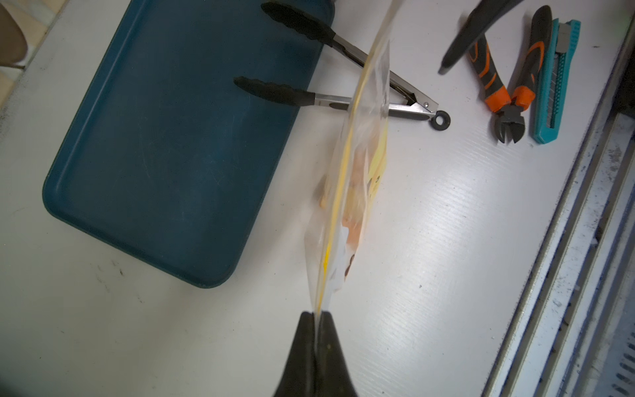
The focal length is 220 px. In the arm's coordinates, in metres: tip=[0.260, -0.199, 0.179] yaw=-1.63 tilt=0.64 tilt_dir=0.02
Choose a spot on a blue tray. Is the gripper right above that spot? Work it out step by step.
Blue tray: pixel (166, 161)
Going straight down, the gripper lands at: (325, 269)
Offset right in the image ≈ -0.200 m
Offset up in the image ≈ 0.122 m
Image right, in the arm's axes = (cos(yaw), sin(yaw)) = (cos(-1.63), sin(-1.63)) = (-0.059, -0.998)
Image up, in the arm's axes = (-sin(yaw), cos(yaw)) = (0.998, -0.059)
Move = offset right × image right + offset up × image up = -0.200 × (-0.059, -0.998) + 0.122 × (0.998, -0.059) = (0.134, 0.192) m
Goal = tip + move = (0.260, -0.199) + (0.134, 0.192) = (0.394, -0.007) m
Length of the move = √(0.134² + 0.192²) = 0.234 m
Lined up (within 0.02 m)? 0.234 ≥ 0.02, so no
